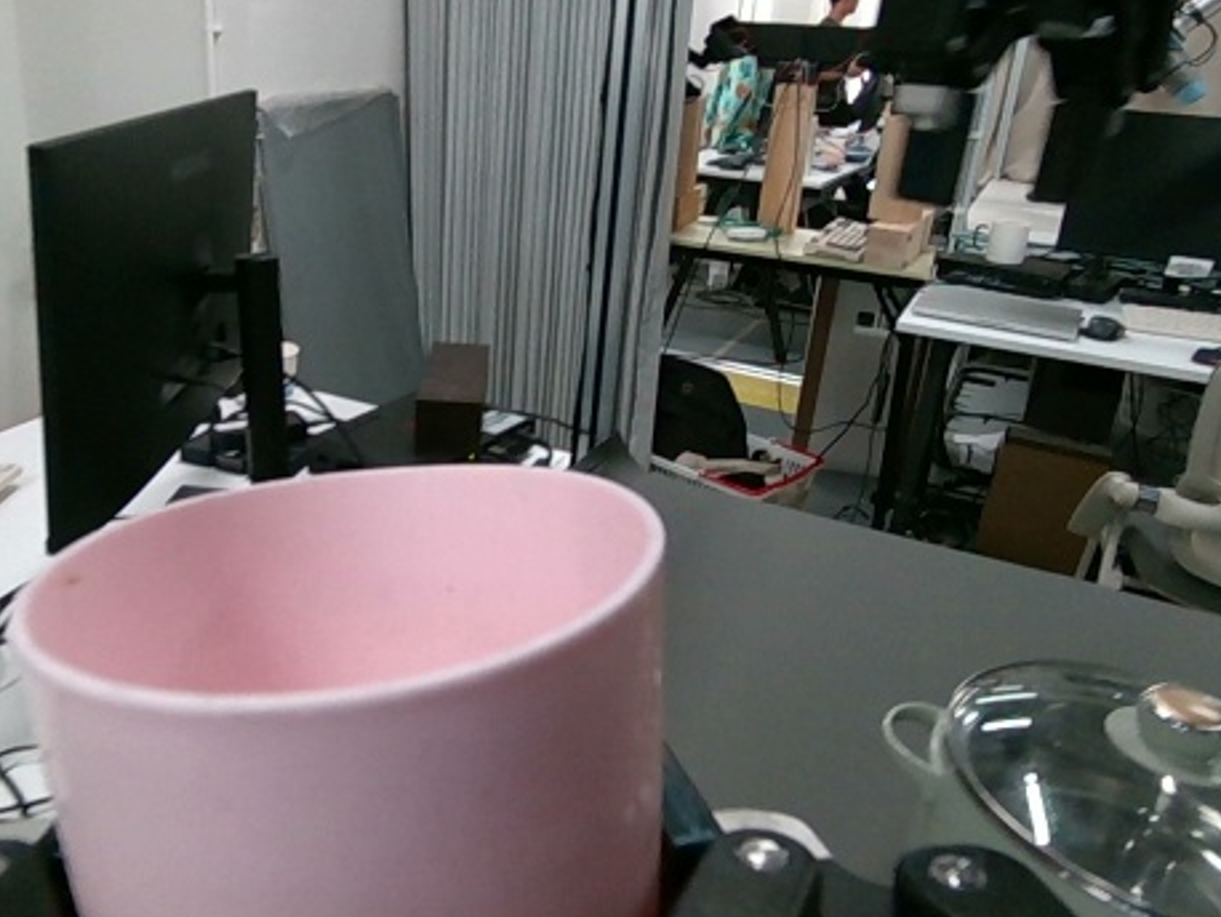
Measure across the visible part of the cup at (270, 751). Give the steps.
Physical size ~ 6.1 cm
Endpoints: (43, 755), (661, 746)
Apparent size = sqrt((661 - 43)**2 + (755 - 746)**2) = 618 px
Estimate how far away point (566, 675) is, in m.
0.09
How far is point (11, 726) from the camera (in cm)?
83.3
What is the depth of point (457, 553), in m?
0.14
